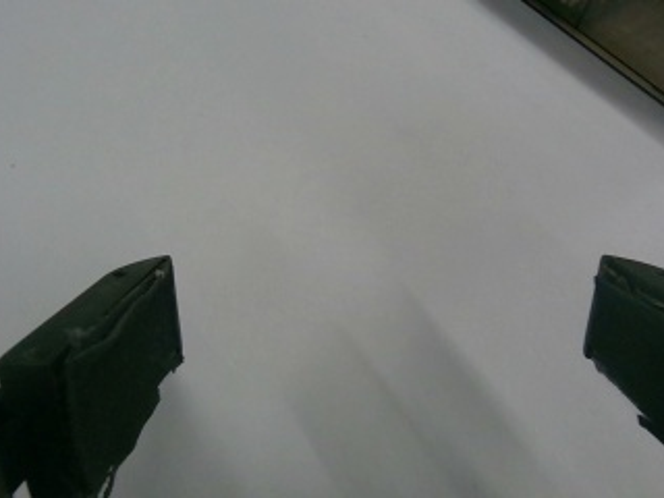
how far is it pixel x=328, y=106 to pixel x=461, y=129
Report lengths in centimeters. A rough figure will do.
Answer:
6 cm
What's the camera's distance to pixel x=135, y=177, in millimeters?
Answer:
166 mm
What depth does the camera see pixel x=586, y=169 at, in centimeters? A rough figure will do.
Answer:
18 cm
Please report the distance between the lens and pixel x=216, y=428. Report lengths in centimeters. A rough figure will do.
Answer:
13 cm
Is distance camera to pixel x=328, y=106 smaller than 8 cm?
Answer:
nope
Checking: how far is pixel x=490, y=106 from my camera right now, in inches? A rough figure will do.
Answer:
7 in
